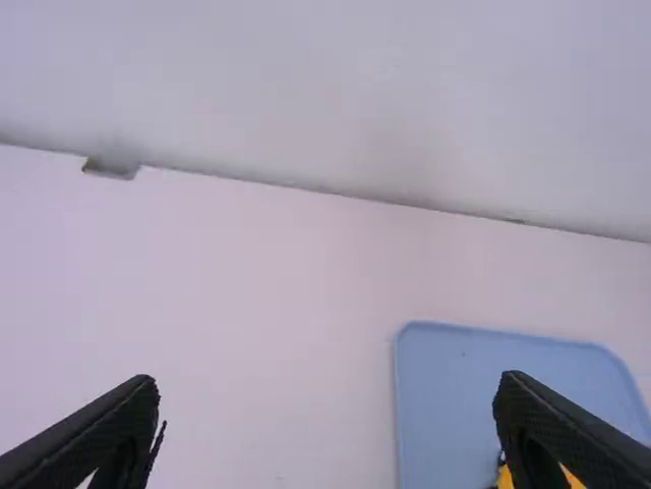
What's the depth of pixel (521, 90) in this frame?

44.5 centimetres.

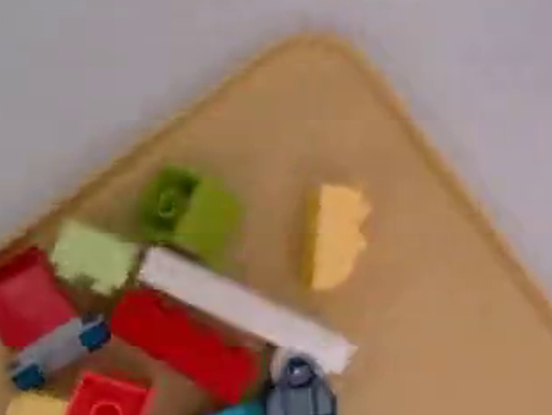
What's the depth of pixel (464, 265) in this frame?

34.7 centimetres.

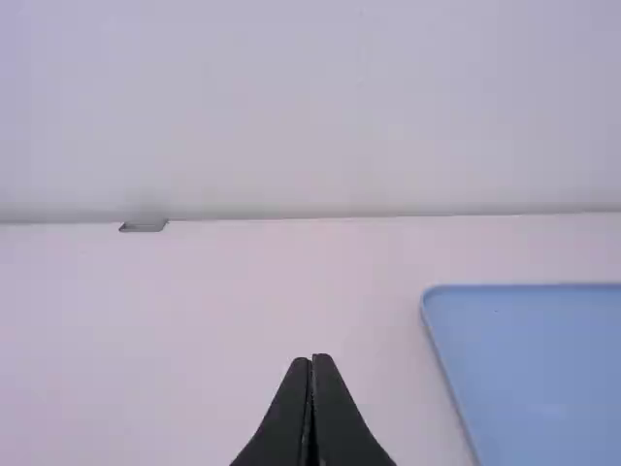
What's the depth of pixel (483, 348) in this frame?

35.7 centimetres.

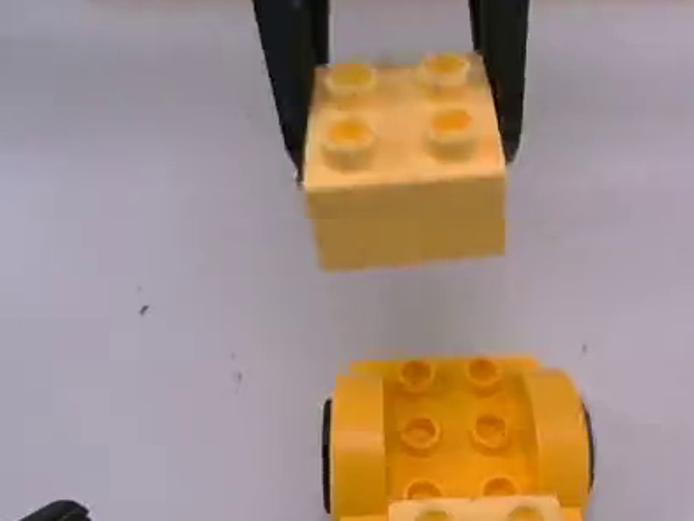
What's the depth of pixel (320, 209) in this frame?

11.2 centimetres.

